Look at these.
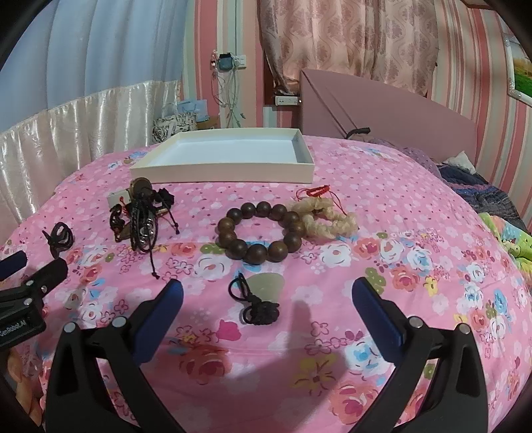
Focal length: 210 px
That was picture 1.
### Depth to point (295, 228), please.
around 0.214 m

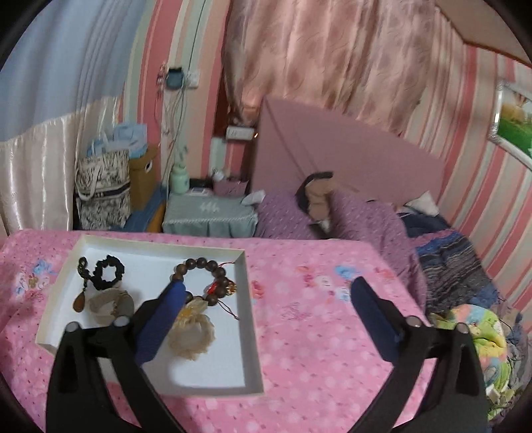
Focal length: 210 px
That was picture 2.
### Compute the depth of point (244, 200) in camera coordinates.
around 1.097 m

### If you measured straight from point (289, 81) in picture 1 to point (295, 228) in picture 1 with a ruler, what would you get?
around 1.293 m

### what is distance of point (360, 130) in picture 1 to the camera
around 1.152 m

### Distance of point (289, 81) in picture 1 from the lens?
around 1.124 m

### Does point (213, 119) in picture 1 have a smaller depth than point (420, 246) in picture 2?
nope

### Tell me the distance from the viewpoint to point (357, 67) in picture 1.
around 1.025 m

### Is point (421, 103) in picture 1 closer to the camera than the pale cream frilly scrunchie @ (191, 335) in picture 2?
nope

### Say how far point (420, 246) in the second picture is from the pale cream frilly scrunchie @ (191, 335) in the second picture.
around 1.220 m

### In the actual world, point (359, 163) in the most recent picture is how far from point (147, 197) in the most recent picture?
around 1.284 m

